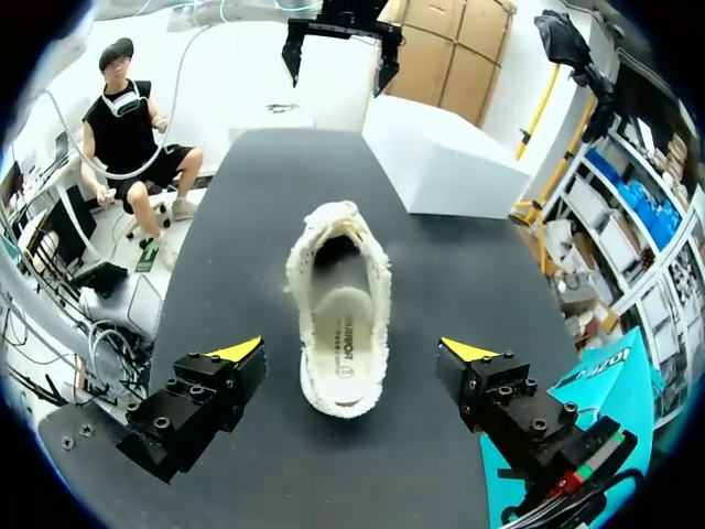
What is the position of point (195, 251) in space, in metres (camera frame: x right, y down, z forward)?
(-0.229, -0.015, 0.281)

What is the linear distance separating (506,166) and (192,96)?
1678 millimetres

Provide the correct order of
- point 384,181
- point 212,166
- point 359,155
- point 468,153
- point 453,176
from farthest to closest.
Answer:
point 212,166 → point 359,155 → point 384,181 → point 453,176 → point 468,153

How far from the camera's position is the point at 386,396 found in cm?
21.2

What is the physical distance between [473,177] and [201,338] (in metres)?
0.48

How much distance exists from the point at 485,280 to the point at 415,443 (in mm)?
272

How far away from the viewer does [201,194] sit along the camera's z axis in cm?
143.6

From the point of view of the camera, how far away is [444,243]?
381 millimetres

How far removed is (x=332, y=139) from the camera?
57.6 cm

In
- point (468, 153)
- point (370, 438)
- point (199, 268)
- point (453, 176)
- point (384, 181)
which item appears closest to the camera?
point (370, 438)

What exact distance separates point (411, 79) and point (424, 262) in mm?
1246

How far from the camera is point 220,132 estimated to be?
3.862ft

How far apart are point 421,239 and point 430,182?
0.10m

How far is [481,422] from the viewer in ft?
0.20

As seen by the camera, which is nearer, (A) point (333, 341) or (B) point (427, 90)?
(A) point (333, 341)

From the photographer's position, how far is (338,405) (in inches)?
6.58

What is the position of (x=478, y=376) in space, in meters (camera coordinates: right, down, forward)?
(0.045, 0.041, 0.068)

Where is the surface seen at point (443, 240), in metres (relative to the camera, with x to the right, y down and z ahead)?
(0.154, -0.037, 0.383)

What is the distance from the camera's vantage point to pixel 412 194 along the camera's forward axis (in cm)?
39.5

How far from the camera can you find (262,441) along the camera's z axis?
0.16 meters

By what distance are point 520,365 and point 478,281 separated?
0.30 meters

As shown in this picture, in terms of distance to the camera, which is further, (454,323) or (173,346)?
(454,323)

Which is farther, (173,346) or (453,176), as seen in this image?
(453,176)
